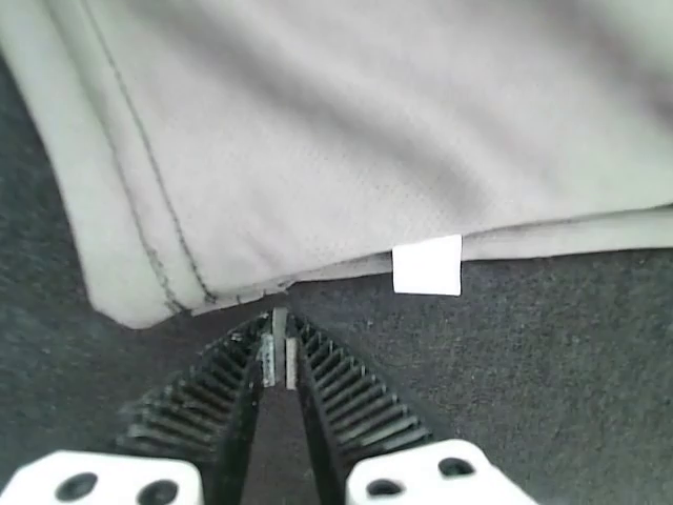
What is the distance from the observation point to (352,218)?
144 millimetres

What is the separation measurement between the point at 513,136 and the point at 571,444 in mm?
153

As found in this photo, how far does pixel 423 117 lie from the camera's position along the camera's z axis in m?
0.14

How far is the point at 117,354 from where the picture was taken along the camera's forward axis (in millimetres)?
174

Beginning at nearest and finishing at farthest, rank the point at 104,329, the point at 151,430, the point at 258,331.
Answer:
the point at 151,430, the point at 258,331, the point at 104,329

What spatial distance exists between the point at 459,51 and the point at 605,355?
145 mm

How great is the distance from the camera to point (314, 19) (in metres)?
0.13

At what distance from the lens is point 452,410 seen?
20.9cm

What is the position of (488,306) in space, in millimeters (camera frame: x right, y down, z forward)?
(66, 24, 193)

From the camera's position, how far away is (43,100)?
0.13m

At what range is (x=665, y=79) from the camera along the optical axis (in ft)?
0.48

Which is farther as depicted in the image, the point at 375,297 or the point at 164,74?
the point at 375,297

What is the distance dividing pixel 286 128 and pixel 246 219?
28 millimetres

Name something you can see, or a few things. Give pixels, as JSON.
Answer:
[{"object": "small white tag", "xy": [428, 264]}]

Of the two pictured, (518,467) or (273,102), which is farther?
(518,467)

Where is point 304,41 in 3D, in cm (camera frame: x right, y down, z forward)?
(-0.6, -5.5, 13.0)

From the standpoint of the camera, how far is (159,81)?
132mm
